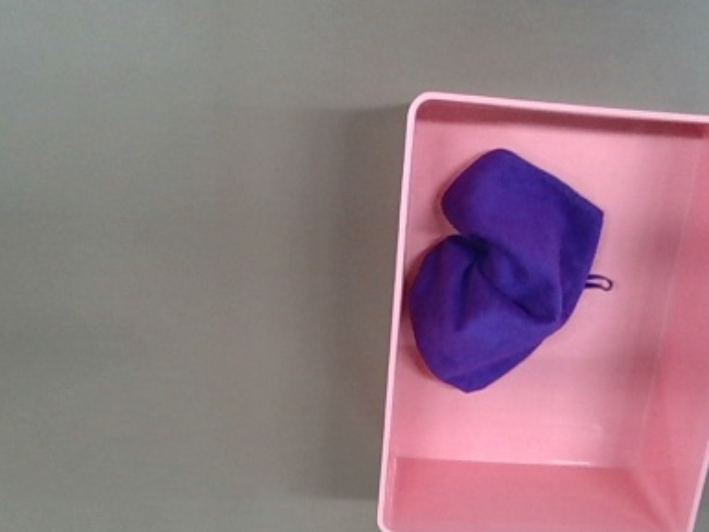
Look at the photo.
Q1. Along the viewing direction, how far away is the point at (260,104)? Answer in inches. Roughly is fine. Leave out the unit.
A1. 21

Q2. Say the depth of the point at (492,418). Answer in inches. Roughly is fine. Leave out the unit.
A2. 24

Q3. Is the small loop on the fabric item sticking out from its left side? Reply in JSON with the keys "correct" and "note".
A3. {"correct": false, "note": "The small loop sticks out from the right side of the fabric item."}

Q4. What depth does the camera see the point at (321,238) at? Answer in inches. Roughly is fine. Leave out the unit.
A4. 22

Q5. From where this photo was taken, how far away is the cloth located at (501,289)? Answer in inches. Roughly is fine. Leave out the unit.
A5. 21

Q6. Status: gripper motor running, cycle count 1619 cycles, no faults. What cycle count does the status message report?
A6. The status message reports a count of 1619 cycles.

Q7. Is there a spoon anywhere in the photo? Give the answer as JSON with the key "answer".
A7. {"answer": "no"}

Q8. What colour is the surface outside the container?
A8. The surface outside the container is grey.

